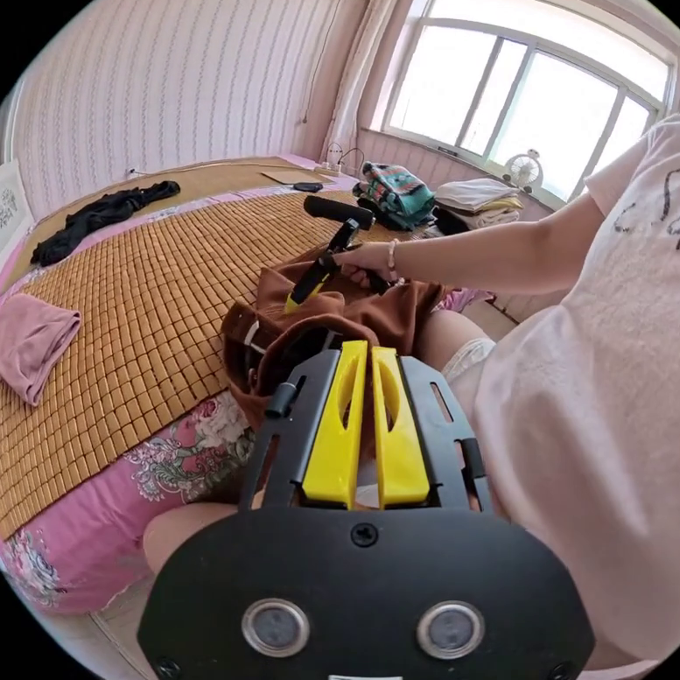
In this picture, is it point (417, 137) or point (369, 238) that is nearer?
point (369, 238)

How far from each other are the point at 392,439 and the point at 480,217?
3.125 feet

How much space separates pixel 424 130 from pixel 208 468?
2.48m

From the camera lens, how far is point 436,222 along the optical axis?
37.40 inches

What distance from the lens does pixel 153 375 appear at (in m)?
0.36

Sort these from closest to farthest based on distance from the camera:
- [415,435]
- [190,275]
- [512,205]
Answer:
[415,435], [190,275], [512,205]

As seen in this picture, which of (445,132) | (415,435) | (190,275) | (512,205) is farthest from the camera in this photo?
(445,132)

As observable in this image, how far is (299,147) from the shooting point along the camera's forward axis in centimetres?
188.5

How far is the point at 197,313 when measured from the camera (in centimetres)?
47.2

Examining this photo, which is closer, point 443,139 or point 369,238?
point 369,238

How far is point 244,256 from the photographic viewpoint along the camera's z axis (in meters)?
0.65

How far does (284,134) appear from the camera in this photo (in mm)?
1700

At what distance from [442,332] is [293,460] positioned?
504 mm

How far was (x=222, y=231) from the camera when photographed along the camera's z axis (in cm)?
72.7

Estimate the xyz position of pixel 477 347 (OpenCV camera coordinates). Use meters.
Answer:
(0.233, 0.013, 0.377)

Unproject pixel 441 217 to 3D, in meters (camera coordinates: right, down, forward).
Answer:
(0.417, -0.524, 0.908)

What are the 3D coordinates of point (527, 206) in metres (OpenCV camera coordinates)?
(1.243, -0.934, 1.211)

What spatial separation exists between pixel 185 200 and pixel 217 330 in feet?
2.83

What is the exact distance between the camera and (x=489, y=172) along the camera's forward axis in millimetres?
1251

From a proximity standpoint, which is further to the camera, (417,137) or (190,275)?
(417,137)

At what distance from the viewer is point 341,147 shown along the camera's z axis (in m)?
1.86

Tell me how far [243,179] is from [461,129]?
1.65m

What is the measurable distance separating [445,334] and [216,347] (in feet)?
1.51
